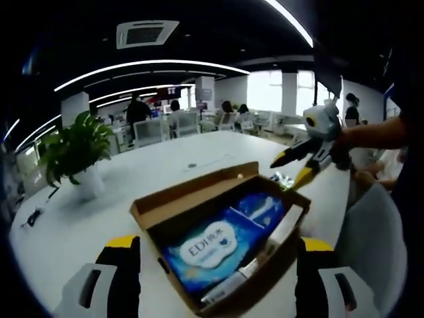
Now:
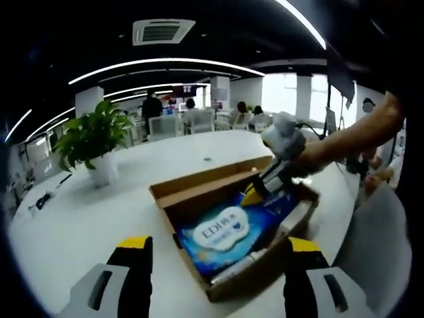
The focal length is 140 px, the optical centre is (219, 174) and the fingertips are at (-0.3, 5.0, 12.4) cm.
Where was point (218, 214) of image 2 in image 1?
[204, 230]
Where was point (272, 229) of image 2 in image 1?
[261, 243]
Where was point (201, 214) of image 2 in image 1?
[186, 231]
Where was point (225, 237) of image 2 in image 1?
[213, 253]
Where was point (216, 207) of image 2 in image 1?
[201, 223]
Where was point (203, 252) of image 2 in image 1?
[191, 270]
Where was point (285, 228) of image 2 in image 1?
[274, 240]
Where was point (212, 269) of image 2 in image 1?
[201, 287]
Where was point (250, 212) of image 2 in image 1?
[237, 227]
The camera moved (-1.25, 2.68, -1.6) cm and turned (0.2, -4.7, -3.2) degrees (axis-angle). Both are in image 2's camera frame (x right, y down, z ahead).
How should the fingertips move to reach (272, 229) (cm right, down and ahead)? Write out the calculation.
Same point in image 1: (261, 243)
Lens distortion: too large to triangulate
Estimated depth ≈ 24.6 cm
Right of the camera ≈ 10.4 cm
Down from the camera ≈ 10.9 cm
From the fingertips = (right, down, depth) - fingertips = (10.4, 10.9, 24.6) - (-0.3, 5.0, 12.4) = (10.7, 5.9, 12.2) cm
Between the fingers? no
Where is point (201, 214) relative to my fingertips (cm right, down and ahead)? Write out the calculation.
Same point in image 1: (186, 231)
Lens distortion: too large to triangulate
Estimated depth ≈ 27.0 cm
Right of the camera ≈ -3.7 cm
Down from the camera ≈ 8.2 cm
From the fingertips = (right, down, depth) - fingertips = (-3.7, 8.2, 27.0) - (-0.3, 5.0, 12.4) = (-3.4, 3.2, 14.6) cm
Between the fingers? no
